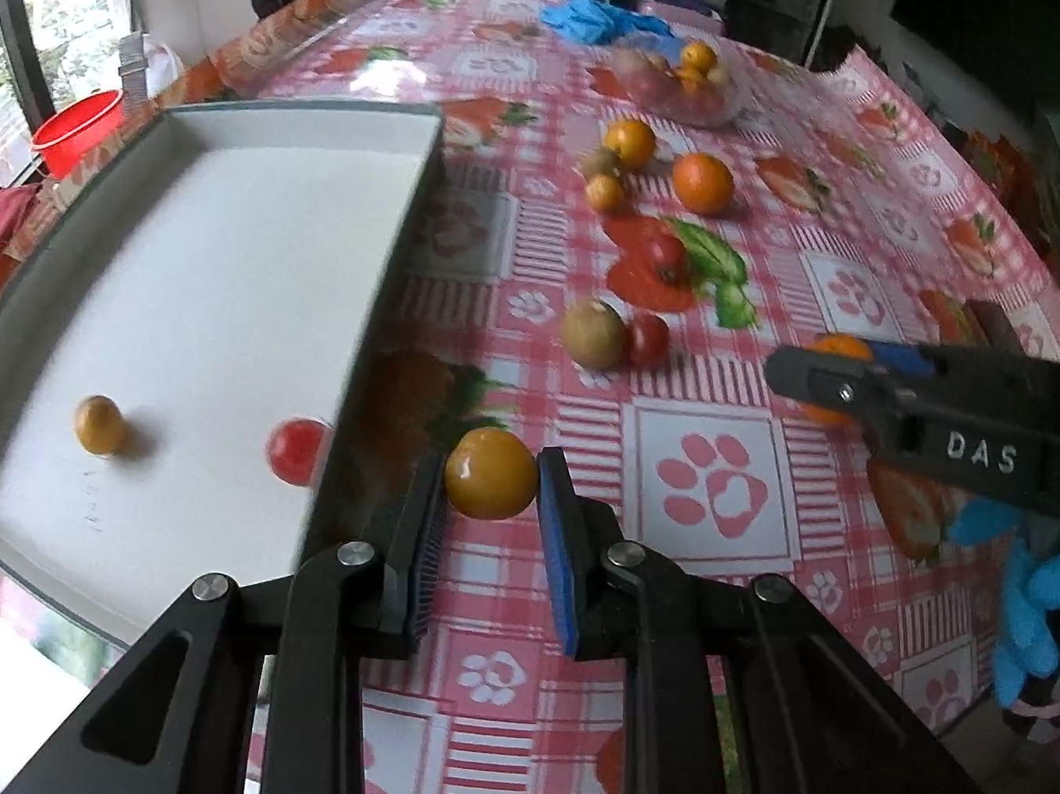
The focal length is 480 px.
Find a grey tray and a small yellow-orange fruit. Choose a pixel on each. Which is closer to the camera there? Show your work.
Grey tray: at (379, 288), depth ~ 17.1 cm
Small yellow-orange fruit: at (490, 472), depth ~ 11.1 cm
Depths: 11.1 < 17.1
Closer: small yellow-orange fruit
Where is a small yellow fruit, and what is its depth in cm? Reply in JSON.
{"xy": [98, 425], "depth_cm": 13.2}
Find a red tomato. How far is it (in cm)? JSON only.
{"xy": [297, 451], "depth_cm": 13.9}
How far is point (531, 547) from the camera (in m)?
0.148
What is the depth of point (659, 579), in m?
0.071
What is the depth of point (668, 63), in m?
0.369
